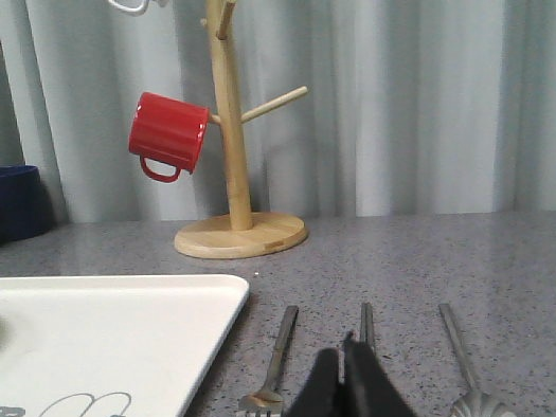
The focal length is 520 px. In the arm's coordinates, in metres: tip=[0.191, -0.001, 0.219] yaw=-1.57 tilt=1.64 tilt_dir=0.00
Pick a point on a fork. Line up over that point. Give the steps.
Fork: pixel (266, 397)
Going straight down, the gripper lands: below the image
Error right in the image ≈ -0.046 m
Error up in the image ≈ 0.139 m
Image right, in the arm's axes = (cos(yaw), sin(yaw)) = (cos(-1.57), sin(-1.57)) = (0.001, -1.000)
Image up, in the arm's axes = (-sin(yaw), cos(yaw)) = (1.000, 0.001)
Move = error right × image right + error up × image up = -0.046 × (0.001, -1.000) + 0.139 × (1.000, 0.001) = (0.139, 0.046) m
New position = tip + move = (0.191, -0.001) + (0.139, 0.046) = (0.330, 0.045) m
Distance to move = √(0.139² + 0.046²) = 0.146 m
Lined up before moving (within 0.02 m)? 0.146 ≥ 0.02, so no
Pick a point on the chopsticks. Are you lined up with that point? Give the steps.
Chopsticks: pixel (365, 321)
Going straight down, the gripper lands: below the image
Error right in the image ≈ 0.012 m
Error up in the image ≈ 0.257 m
Image right, in the arm's axes = (cos(yaw), sin(yaw)) = (cos(-1.57), sin(-1.57)) = (0.001, -1.000)
Image up, in the arm's axes = (-sin(yaw), cos(yaw)) = (1.000, 0.001)
Move = error right × image right + error up × image up = 0.012 × (0.001, -1.000) + 0.257 × (1.000, 0.001) = (0.257, -0.012) m
New position = tip + move = (0.191, -0.001) + (0.257, -0.012) = (0.448, -0.013) m
Distance to move = √(0.257² + (-0.012)²) = 0.257 m
Lined up (within 0.02 m)? 0.257 ≥ 0.02, so no
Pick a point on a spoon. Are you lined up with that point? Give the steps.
Spoon: pixel (479, 414)
Going straight down, the gripper lands: below the image
Error right in the image ≈ 0.065 m
Error up in the image ≈ 0.134 m
Image right, in the arm's axes = (cos(yaw), sin(yaw)) = (cos(-1.57), sin(-1.57)) = (0.001, -1.000)
Image up, in the arm's axes = (-sin(yaw), cos(yaw)) = (1.000, 0.001)
Move = error right × image right + error up × image up = 0.065 × (0.001, -1.000) + 0.134 × (1.000, 0.001) = (0.134, -0.065) m
New position = tip + move = (0.191, -0.001) + (0.134, -0.065) = (0.325, -0.066) m
Distance to move = √(0.134² + (-0.065)²) = 0.149 m
Lined up (within 0.02 m)? 0.149 ≥ 0.02, so no
